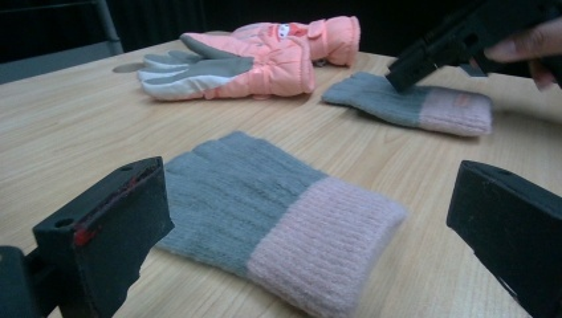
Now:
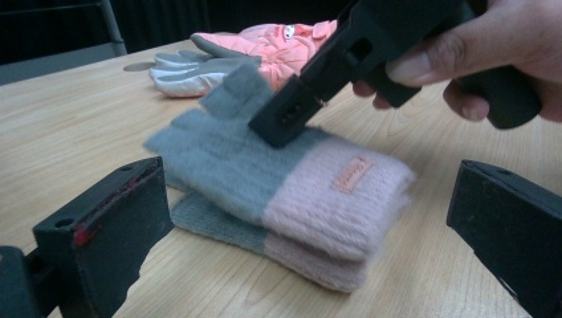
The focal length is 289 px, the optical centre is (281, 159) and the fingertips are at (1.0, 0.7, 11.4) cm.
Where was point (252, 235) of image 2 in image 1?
[234, 257]
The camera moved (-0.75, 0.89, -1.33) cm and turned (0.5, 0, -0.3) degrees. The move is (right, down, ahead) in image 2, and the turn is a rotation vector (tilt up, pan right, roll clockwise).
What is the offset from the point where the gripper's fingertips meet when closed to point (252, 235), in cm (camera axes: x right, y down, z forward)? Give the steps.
Same point in image 1: (234, 257)
Lens distortion: small
Without the rotation = (234, 257) rotated by (-0.5, 0, 0.3) degrees = (233, 260)
Shift in y = 260 - 235 = 25 px
Pixels from centre = 260 - 159 = 101 px
Depth = (focal length * move down - pixels from centre * move ahead) / shift = (289 * 0.89 - 101 * (-1.33)) / 25 = (257.21 - (-134.33)) / 25 = 391.54 / 25 = 15.7 cm
Right of the camera = (x - centre x) * depth / focal length = (252 - 281) * 15.7 / 289 = -1.6 cm
Down from the camera = (y - centre y) * depth / focal length = (235 - 159) * 15.7 / 289 = 4.1 cm
Offset = (right, down, depth) - fingertips = (-1.6, 4.1, 15.7) - (1.0, 0.7, 11.4) = (-2.6, 3.4, 4.3) cm
Is that point where the fingertips would close? no
